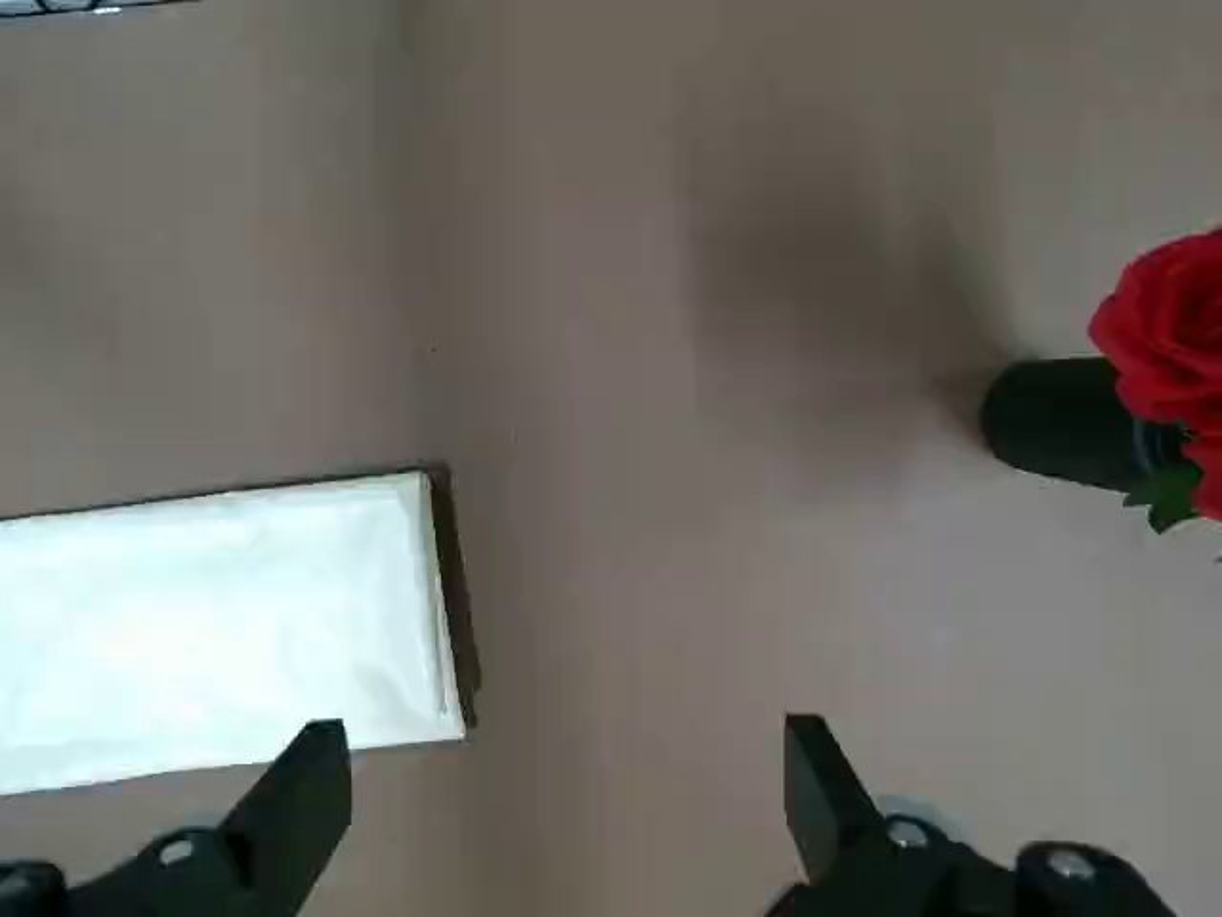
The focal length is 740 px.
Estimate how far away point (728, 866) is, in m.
0.671
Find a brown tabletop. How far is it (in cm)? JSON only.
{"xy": [726, 383], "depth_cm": 62.5}
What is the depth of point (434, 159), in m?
0.603
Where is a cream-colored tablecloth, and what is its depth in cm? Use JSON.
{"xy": [220, 621], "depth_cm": 64.4}
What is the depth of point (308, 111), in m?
0.598
